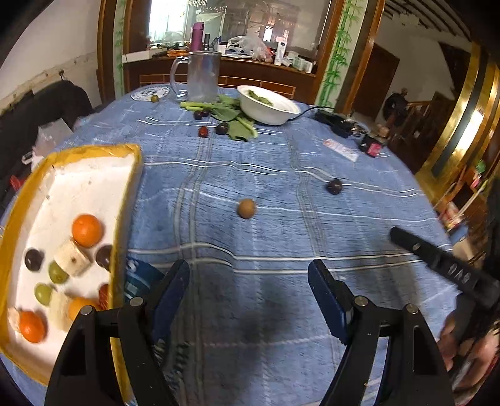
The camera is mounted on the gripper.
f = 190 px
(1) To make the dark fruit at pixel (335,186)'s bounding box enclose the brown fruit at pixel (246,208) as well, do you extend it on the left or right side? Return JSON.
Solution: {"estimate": "left"}
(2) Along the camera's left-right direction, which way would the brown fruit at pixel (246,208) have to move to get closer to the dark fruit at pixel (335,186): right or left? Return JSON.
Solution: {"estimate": "right"}
